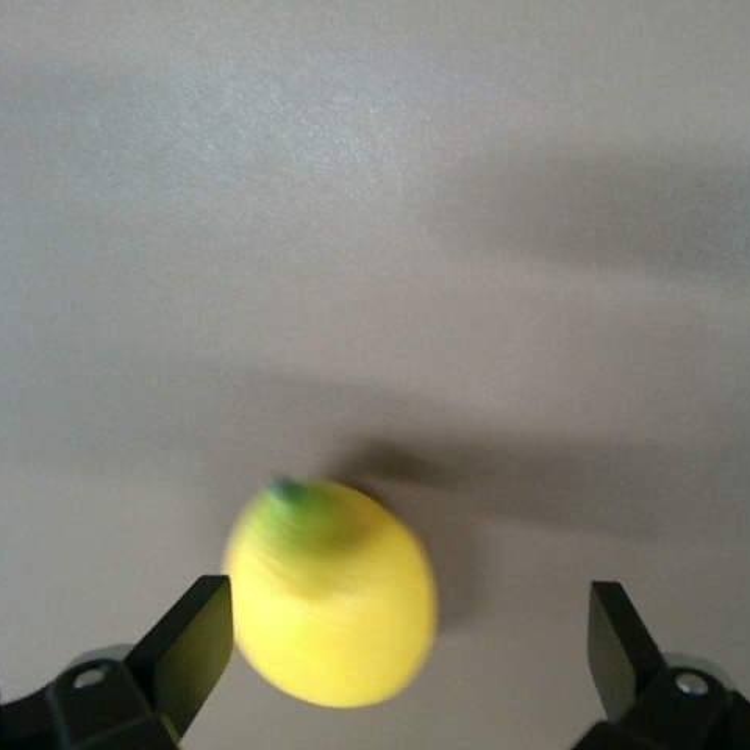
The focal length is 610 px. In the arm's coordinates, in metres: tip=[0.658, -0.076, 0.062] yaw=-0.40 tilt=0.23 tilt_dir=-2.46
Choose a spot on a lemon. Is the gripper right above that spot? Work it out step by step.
Lemon: pixel (332, 582)
Spot straight below the gripper: (421, 573)
Gap right in the picture ≈ -0.022 m
Gap up in the picture ≈ 0.007 m
Picture right, in the arm's axes = (cos(yaw), sin(yaw)) = (cos(-0.40), sin(-0.40)) = (0.921, -0.389)
Picture up, in the arm's axes = (-sin(yaw), cos(yaw)) = (0.389, 0.921)
Move = gap right × picture right + gap up × picture up = -0.022 × (0.921, -0.389) + 0.007 × (0.389, 0.921) = (-0.018, 0.015) m
Target = tip + move = (0.658, -0.076) + (-0.018, 0.015) = (0.640, -0.061) m
Length of the move = √((-0.018)² + 0.015²) = 0.023 m
Lined up (within 0.02 m)? 0.023 ≥ 0.02, so no
